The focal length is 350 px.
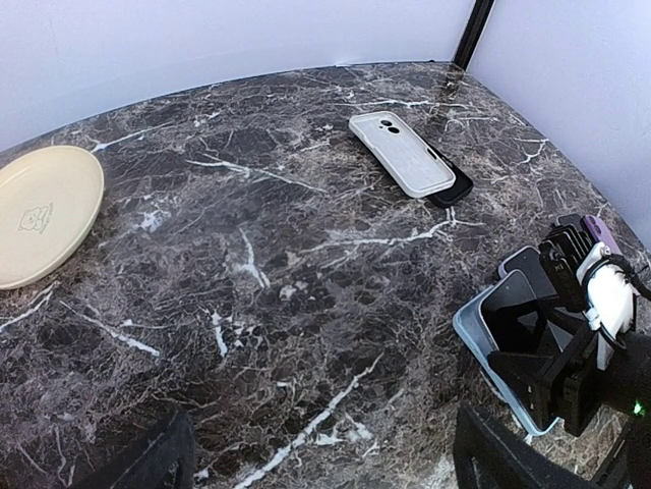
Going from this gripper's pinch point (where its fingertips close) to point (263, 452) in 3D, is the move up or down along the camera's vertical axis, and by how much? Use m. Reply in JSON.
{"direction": "down", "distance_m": 0.097}

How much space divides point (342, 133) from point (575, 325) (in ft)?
1.178

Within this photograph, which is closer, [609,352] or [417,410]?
[609,352]

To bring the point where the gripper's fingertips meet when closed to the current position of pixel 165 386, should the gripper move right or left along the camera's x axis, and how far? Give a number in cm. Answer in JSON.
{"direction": "left", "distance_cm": 12.1}

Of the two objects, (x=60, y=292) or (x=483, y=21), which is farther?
(x=483, y=21)

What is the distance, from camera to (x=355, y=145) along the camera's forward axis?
44.1cm

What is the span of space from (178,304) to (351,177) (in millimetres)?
238

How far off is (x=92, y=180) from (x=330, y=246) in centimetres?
26.9

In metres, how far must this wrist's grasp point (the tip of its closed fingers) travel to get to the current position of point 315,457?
0.168

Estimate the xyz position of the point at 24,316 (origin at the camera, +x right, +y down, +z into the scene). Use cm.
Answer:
(-27.5, 6.6, 24.4)

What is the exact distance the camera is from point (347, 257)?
33.6 cm

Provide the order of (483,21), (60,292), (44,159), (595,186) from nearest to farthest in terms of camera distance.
(60,292)
(44,159)
(595,186)
(483,21)

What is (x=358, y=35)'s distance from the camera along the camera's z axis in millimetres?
576

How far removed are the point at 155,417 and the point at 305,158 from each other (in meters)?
0.321

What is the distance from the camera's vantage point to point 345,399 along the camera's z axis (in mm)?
256

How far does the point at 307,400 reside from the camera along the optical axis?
25.2 cm

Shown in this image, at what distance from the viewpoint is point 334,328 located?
0.955ft

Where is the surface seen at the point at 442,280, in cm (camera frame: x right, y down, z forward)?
(12.7, 3.5, 33.6)

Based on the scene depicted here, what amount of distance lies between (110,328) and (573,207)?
634mm

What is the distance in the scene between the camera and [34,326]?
0.241 meters

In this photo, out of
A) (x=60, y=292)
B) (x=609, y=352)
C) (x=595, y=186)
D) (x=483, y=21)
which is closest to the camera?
(x=609, y=352)

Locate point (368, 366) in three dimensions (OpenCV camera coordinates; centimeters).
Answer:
(4.3, 9.9, 27.5)

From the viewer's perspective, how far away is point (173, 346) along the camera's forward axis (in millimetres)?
260

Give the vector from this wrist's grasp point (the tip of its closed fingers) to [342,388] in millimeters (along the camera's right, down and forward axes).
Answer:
(17, 58, 169)

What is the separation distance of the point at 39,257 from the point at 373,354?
337 millimetres

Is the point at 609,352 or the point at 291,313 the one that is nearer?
the point at 609,352

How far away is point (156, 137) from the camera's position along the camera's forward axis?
0.403 meters
